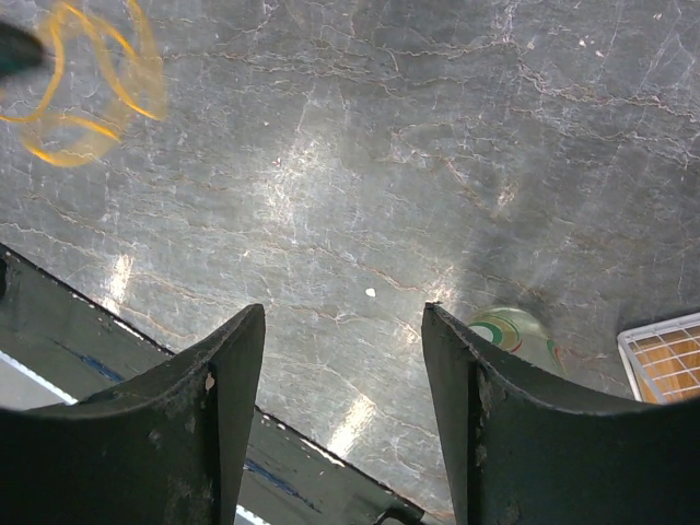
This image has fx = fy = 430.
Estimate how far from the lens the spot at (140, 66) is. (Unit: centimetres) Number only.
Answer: 29.7
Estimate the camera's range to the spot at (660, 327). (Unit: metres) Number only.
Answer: 0.255
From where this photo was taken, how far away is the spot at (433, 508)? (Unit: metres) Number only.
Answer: 0.354
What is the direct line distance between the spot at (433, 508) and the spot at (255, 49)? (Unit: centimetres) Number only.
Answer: 37.5
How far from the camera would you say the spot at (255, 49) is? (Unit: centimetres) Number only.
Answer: 27.2
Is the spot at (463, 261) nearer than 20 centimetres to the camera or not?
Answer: No.
